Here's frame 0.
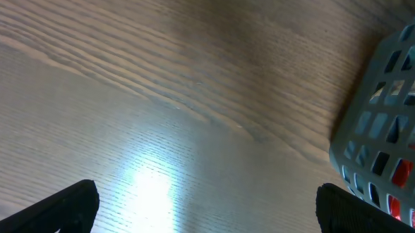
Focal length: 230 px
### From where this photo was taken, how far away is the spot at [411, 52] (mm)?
Approximately 216 millimeters.

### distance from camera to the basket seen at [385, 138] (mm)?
Close to 210 millimeters.

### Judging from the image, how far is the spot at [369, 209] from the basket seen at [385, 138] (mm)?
Somewhere around 182 millimeters.

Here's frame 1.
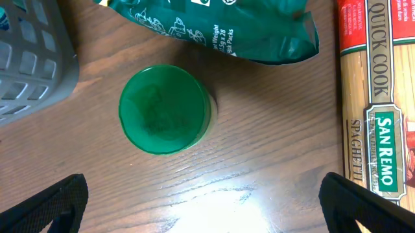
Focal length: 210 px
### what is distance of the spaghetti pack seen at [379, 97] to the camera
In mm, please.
Close to 175 millimeters.

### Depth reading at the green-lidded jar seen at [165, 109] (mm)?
149 millimeters or so.

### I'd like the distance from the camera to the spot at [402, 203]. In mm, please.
The depth is 170 millimeters.

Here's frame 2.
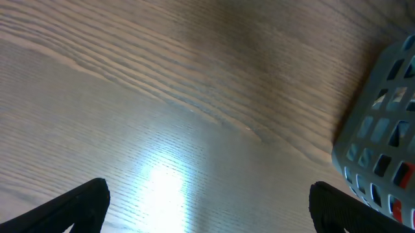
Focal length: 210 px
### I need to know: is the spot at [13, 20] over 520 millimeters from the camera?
no

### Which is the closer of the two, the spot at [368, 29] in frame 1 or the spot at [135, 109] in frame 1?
the spot at [135, 109] in frame 1

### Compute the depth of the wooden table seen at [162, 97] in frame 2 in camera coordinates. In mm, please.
279 millimeters from the camera.

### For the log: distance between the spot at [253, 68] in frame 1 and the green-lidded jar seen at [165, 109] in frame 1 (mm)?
My estimate is 116 millimeters.

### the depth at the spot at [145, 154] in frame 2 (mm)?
288 millimeters from the camera.

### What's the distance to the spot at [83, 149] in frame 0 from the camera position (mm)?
280 millimeters.

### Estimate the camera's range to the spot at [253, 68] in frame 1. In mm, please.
I'd estimate 222 millimeters.

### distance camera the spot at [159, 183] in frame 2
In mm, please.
It's 294 millimeters away.

